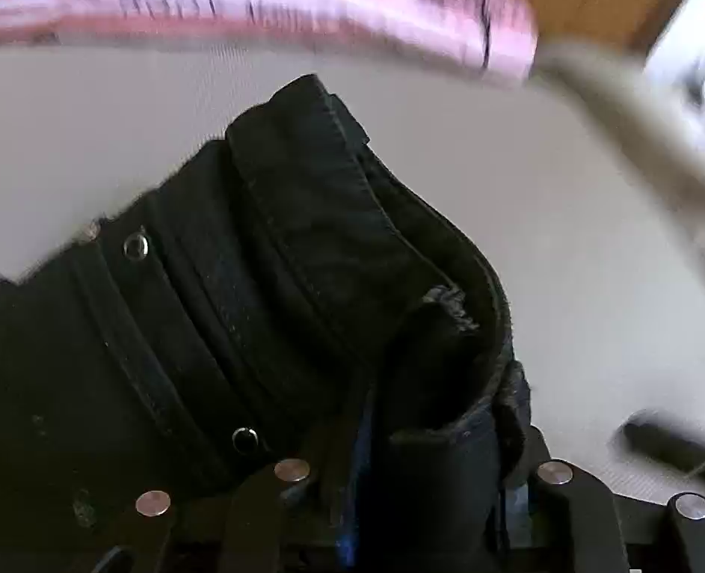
Distance between point [456, 9] and point [144, 518] please
1. 54 centimeters
2. 536 centimeters
3. 250 centimeters
4. 117 centimeters
1
What's the camera's distance to point [108, 209]?
1. 7 centimeters
2. 4 centimeters
3. 25 centimeters
4. 13 centimeters
3
Say which is nearer to the lens: point [633, 182] or point [623, 286].
1. point [623, 286]
2. point [633, 182]
1
Verify: point [144, 518] has smaller depth from the camera than point [522, 226].
1. No
2. Yes
2
